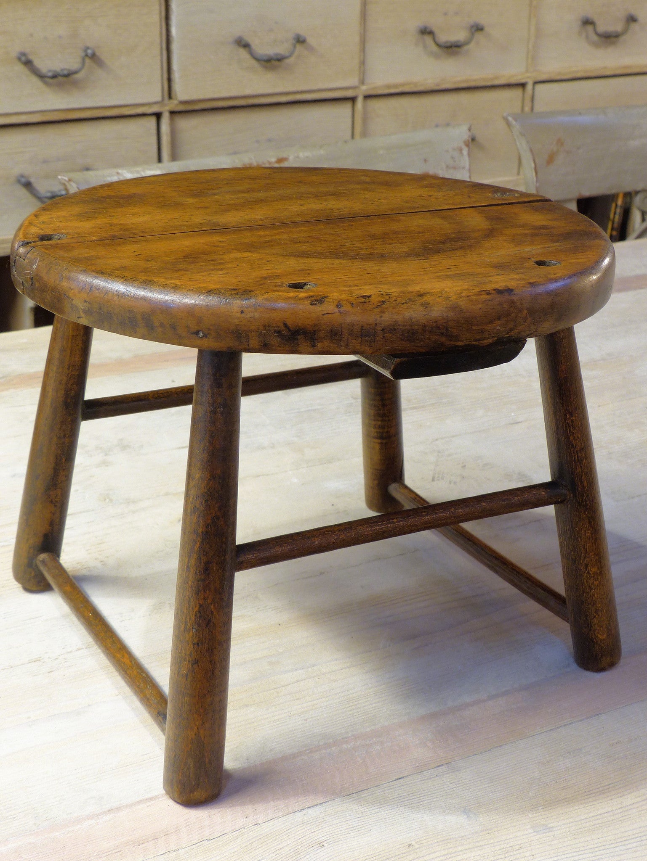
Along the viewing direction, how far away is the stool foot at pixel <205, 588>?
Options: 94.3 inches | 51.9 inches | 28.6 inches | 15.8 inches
28.6 inches
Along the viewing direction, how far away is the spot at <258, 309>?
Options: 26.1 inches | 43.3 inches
26.1 inches
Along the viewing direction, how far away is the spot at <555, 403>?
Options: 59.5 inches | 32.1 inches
32.1 inches
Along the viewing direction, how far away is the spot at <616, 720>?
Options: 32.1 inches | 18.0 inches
32.1 inches
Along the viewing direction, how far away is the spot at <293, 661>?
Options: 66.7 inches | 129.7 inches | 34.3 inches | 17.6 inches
34.3 inches
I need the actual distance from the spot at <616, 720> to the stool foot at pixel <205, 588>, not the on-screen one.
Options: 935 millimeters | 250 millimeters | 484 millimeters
250 millimeters
